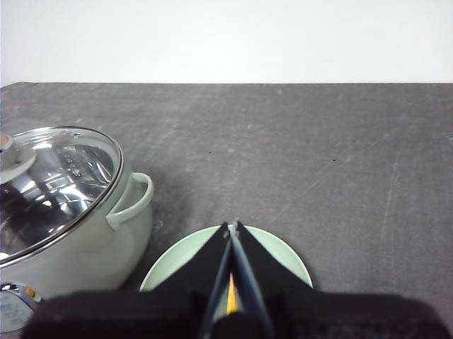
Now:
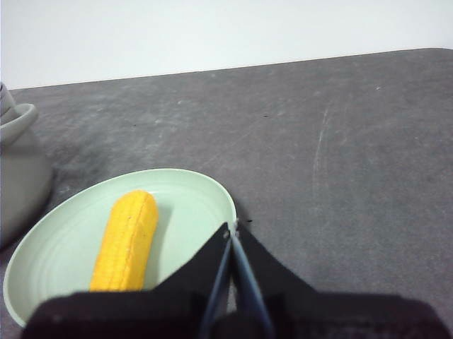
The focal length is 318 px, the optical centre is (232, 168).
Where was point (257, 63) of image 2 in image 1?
[324, 80]
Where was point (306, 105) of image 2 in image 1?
[375, 152]
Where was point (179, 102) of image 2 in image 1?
[249, 127]
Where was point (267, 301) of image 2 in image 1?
on the gripper
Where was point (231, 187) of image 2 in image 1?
[304, 249]
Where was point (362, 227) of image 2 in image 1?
hidden
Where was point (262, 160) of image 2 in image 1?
[332, 220]
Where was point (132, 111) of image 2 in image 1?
[205, 132]
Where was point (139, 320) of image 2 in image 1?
on the gripper
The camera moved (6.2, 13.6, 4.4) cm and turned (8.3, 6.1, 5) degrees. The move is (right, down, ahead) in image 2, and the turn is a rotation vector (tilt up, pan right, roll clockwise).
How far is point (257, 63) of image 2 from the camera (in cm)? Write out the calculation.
Match in image 1: (324, 80)
Lens distortion: small
With the camera's turn undone = (324, 80) rotated by (-8.3, -6.1, -5) degrees = (281, 124)
Shift in y = 124 − 63 = 61 px
Pixels from centre = 124 − 168 = -44 px
Depth = (focal length × move down − pixels from centre × move ahead) ÷ shift = (318 × 13.6 − (-44) × 4.4) ÷ 61 = (4324.8 − (-193.6)) ÷ 61 = 4518.4 ÷ 61 = 74.1 cm
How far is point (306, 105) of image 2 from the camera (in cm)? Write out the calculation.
Match in image 1: (375, 152)
Lens distortion: small
With the camera's turn undone = (375, 152) rotated by (-8.3, -6.1, -5) degrees = (336, 187)
Shift in y = 187 − 105 = 82 px
Pixels from centre = 187 − 168 = 19 px
Depth = (focal length × move down − pixels from centre × move ahead) ÷ shift = (318 × 13.6 − 19 × 4.4) ÷ 82 = (4324.8 − 83.6) ÷ 82 = 4241.2 ÷ 82 = 51.7 cm
